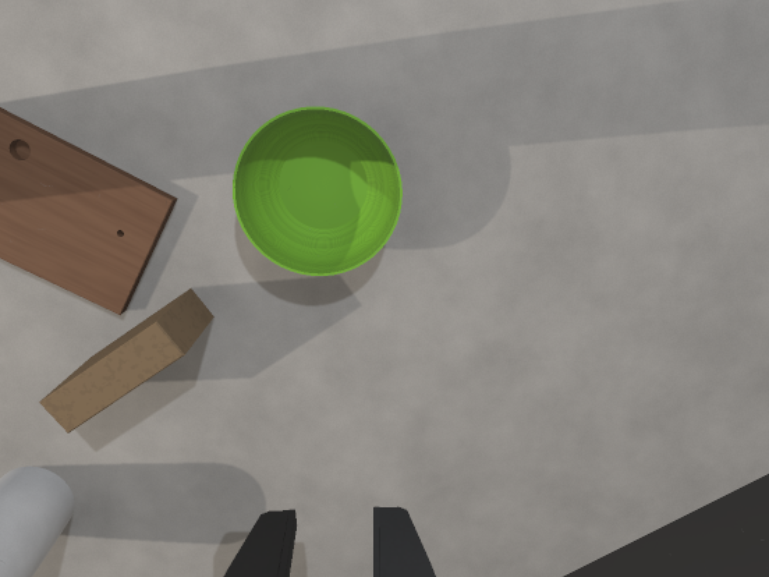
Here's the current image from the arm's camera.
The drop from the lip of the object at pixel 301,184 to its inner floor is 3.8 cm.
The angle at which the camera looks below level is 73°.
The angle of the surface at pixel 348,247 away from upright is 28°.
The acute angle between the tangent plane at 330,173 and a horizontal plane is 0°.
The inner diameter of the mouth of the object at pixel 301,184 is 8.4 cm.
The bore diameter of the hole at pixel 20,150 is 1.1 cm.
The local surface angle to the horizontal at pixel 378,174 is 54°.
